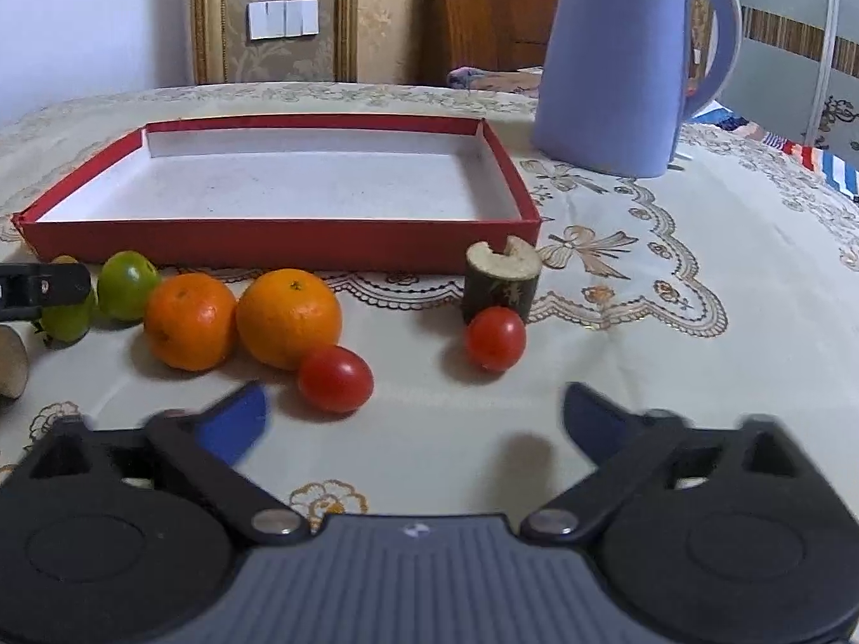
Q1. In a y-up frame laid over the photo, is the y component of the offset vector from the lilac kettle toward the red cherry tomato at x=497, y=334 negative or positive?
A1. Negative.

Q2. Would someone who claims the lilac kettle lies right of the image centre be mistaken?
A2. No.

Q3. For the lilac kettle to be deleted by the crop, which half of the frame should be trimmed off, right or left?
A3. Right.

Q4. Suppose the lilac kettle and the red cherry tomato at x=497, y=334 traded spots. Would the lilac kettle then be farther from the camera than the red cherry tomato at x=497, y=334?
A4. No.

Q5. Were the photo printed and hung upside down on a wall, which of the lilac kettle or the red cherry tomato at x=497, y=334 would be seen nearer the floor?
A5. The lilac kettle.

